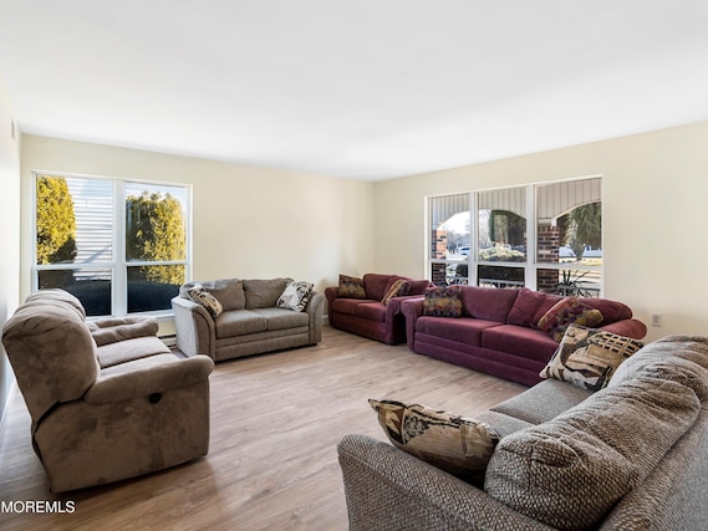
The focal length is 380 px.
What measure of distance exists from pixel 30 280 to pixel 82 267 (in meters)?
0.48

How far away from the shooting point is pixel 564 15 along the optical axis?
195cm

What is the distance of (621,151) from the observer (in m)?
4.03

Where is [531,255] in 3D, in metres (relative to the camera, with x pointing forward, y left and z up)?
(4.86, -2.26, 0.13)

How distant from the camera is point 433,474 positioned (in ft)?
3.44

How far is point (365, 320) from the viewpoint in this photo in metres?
5.30

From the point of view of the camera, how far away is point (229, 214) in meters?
5.24

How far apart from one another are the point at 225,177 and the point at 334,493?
4.34 meters

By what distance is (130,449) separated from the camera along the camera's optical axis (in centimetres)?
204

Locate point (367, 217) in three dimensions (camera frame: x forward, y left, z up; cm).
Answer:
(681, -24, 87)

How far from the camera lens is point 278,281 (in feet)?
17.5

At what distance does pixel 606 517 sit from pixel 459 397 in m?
2.53

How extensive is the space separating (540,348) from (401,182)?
12.4ft

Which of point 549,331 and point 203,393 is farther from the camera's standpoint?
point 549,331

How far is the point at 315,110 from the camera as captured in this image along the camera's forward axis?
128 inches

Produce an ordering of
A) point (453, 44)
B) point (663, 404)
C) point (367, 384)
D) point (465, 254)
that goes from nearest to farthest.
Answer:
point (663, 404)
point (453, 44)
point (367, 384)
point (465, 254)

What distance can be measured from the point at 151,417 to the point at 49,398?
486 mm

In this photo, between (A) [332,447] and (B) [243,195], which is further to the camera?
(B) [243,195]

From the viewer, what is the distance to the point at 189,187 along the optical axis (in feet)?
16.2

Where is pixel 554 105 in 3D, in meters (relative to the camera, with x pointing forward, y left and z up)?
(3.14, -1.65, 1.32)

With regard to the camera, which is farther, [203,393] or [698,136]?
[698,136]

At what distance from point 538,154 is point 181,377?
456 centimetres

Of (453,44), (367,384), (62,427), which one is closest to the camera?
(62,427)
